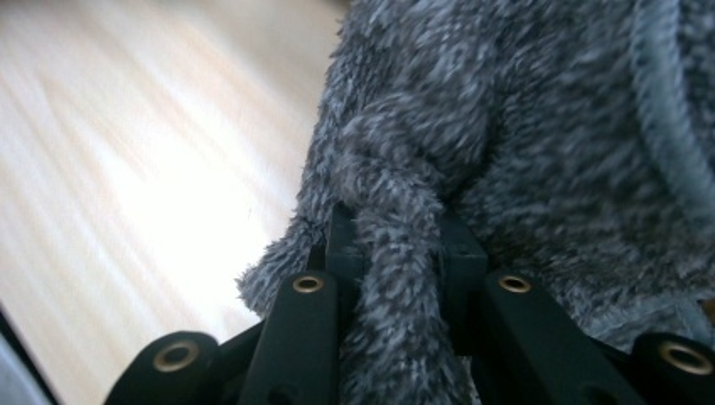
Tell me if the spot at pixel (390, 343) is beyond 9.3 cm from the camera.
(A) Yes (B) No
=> (B)
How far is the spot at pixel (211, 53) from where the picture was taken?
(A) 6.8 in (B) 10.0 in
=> (A)
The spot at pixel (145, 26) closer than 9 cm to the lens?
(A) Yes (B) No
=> (B)
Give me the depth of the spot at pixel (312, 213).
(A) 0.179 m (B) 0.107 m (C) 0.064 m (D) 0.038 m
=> (B)
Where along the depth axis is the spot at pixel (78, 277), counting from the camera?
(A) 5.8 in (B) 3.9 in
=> (A)
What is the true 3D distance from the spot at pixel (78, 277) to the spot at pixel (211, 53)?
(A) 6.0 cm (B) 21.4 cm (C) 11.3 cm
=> (C)
